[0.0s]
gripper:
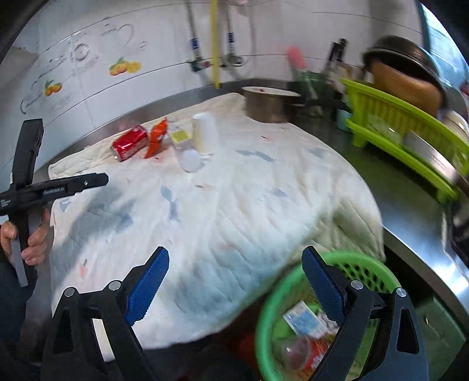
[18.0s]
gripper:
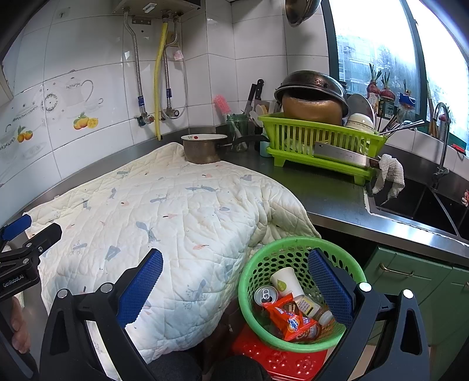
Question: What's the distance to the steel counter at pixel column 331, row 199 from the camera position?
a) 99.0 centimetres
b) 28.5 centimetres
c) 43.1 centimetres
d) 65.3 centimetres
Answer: c

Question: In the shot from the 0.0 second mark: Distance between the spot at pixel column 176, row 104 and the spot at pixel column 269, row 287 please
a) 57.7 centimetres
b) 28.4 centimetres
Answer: a

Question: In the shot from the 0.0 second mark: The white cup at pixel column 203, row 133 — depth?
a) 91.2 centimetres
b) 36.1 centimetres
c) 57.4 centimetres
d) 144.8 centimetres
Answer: b

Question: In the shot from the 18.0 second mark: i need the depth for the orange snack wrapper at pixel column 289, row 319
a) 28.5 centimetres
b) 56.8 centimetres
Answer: a

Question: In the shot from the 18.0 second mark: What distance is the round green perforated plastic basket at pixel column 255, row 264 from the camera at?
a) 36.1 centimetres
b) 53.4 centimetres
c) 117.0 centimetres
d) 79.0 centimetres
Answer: a

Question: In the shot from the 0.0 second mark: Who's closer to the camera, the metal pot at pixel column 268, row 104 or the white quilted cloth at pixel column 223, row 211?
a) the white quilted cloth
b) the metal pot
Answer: a

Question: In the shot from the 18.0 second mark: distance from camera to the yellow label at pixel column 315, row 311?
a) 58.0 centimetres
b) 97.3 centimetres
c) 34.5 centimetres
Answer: c

